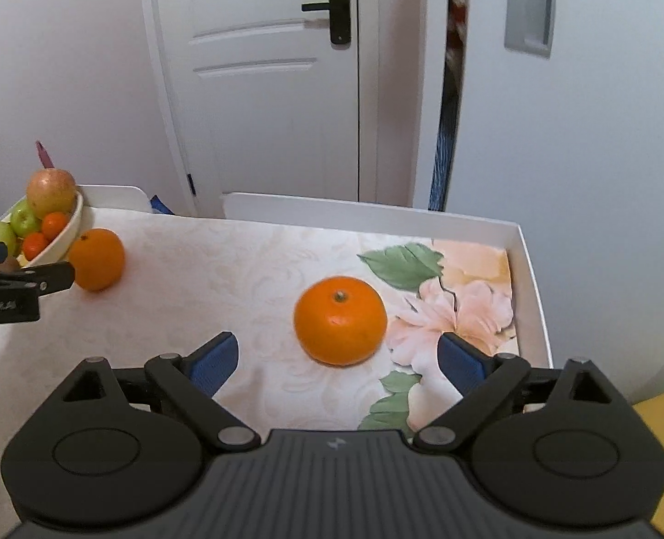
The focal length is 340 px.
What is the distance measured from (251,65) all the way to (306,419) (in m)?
1.179

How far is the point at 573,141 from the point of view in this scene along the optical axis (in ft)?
0.851

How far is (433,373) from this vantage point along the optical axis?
208mm

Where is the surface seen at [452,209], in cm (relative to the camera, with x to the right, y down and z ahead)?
(13.0, -6.5, 35.1)

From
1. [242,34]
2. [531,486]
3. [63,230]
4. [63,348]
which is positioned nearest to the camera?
[531,486]

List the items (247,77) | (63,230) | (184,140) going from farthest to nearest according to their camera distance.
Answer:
(184,140), (247,77), (63,230)

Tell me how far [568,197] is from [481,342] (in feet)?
0.702

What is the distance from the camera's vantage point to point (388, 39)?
34.11 inches

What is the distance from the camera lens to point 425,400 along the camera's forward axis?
194 millimetres

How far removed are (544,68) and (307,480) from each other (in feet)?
1.107

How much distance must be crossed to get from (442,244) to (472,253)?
28mm

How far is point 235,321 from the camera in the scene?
246mm

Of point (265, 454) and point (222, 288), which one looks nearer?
point (265, 454)

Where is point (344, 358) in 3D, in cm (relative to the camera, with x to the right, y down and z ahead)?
(0.8, 5.4, 20.2)

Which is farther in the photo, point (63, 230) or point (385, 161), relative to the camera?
point (385, 161)

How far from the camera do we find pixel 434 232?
11.22 inches

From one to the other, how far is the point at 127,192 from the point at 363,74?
88.7 cm

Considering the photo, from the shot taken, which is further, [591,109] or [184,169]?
[184,169]

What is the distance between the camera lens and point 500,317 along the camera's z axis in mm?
234

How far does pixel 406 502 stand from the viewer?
0.138 ft

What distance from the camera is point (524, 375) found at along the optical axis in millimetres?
77

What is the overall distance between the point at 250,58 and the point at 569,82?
1083 millimetres

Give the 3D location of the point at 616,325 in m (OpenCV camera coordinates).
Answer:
(0.464, 0.098, 0.408)
